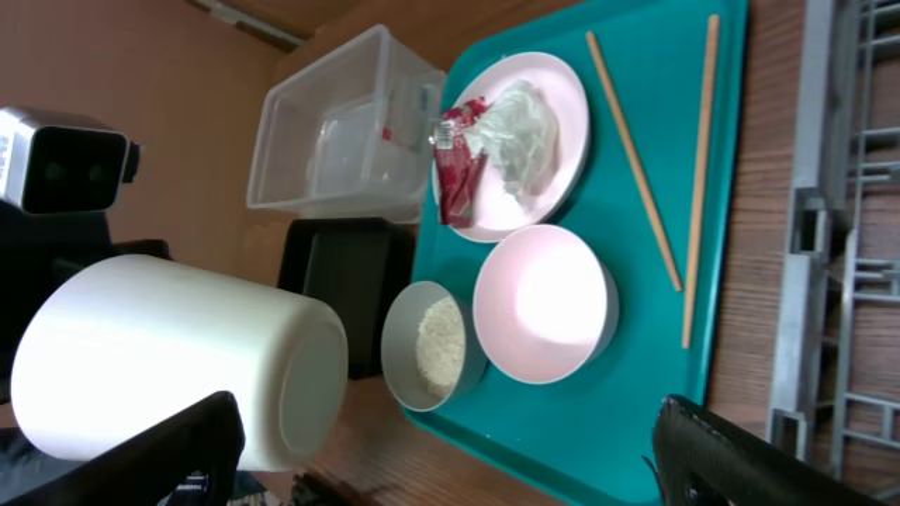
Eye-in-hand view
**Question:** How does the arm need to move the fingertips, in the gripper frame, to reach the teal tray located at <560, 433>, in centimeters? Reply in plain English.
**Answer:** The TCP reaches the teal tray after a tool-frame translation of 9.0 centimetres right, 21.2 centimetres down and 19.9 centimetres forward.

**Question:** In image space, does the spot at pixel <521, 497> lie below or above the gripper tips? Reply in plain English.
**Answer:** In the photo, the spot at pixel <521, 497> is below the gripper tips.

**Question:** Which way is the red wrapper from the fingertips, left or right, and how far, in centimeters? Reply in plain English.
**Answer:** The lateral shift required before the jaws line up with the red wrapper is 1.2 centimetres right.

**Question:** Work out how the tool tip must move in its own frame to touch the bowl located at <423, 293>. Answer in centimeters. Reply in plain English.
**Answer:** The TCP reaches the bowl located at <423, 293> after a tool-frame translation of 2.4 centimetres left, 15.8 centimetres down and 33.0 centimetres forward.

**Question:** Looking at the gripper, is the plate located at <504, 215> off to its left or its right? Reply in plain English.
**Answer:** Measured against the claw, the plate located at <504, 215> lies right.

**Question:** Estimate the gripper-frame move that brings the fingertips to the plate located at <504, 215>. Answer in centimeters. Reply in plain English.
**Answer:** The TCP reaches the plate located at <504, 215> after a tool-frame translation of 5.3 centimetres right, 7.9 centimetres down and 34.1 centimetres forward.

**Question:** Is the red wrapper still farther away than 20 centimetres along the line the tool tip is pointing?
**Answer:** Yes.

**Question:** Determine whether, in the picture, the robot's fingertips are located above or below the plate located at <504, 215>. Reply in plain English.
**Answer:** The robot's fingertips appear below the plate located at <504, 215> in the picture.

